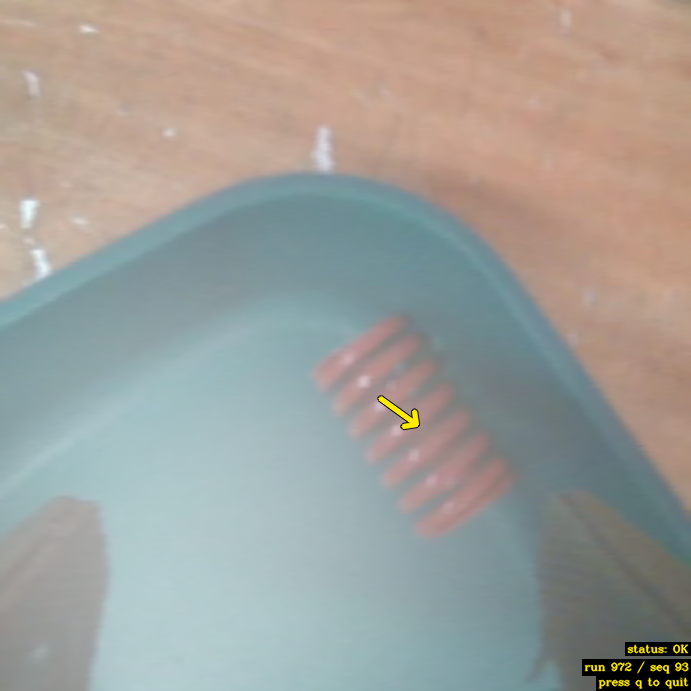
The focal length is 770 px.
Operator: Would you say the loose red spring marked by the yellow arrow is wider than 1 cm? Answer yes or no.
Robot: yes
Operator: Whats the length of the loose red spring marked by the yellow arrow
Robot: ~5.1 cm
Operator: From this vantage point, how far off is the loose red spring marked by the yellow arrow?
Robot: ~19.0 cm
